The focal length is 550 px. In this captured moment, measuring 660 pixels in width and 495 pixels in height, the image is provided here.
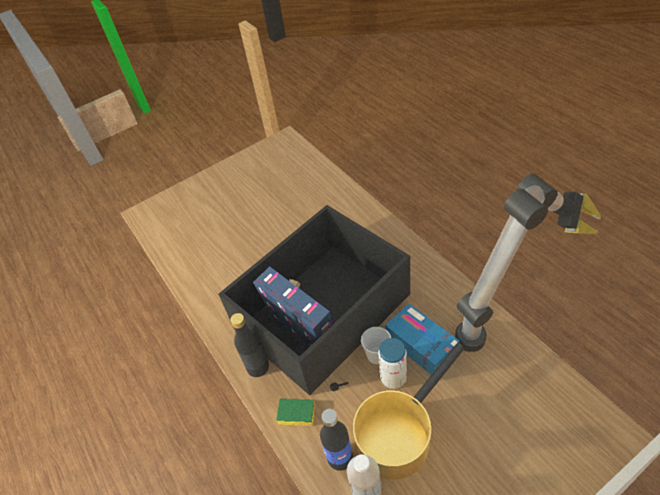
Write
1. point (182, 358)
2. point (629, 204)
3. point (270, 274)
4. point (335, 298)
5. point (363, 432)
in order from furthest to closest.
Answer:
point (629, 204) → point (182, 358) → point (335, 298) → point (270, 274) → point (363, 432)

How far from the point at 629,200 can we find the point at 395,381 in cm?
179.7

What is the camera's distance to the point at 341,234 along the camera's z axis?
159.4 centimetres

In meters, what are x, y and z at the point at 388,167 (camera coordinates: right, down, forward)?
(0.306, -0.412, 2.860)

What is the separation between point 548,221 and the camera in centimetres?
251.1

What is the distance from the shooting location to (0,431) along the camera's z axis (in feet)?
7.000

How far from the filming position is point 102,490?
76.46 inches

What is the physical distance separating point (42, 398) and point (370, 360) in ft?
4.976

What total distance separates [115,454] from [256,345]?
105.4cm

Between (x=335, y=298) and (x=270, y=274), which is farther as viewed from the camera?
(x=335, y=298)

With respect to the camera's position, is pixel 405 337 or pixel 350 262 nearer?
pixel 405 337

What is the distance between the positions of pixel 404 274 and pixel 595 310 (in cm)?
115.0

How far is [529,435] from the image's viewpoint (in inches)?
49.49

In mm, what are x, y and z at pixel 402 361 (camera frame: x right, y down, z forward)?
(167, 264, 1274)

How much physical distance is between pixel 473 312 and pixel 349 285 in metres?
0.406

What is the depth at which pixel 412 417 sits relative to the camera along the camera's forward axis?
1.309 m

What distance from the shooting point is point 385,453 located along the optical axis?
126.2 centimetres

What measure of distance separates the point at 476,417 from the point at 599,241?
4.756 feet

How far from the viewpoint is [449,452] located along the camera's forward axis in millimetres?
1252

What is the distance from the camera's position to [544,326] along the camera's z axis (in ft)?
7.115

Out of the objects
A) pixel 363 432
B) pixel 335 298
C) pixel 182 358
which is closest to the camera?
pixel 363 432

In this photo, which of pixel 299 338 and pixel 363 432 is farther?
pixel 299 338

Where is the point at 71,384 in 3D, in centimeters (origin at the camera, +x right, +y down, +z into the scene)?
(-104.6, 55.5, 223.2)
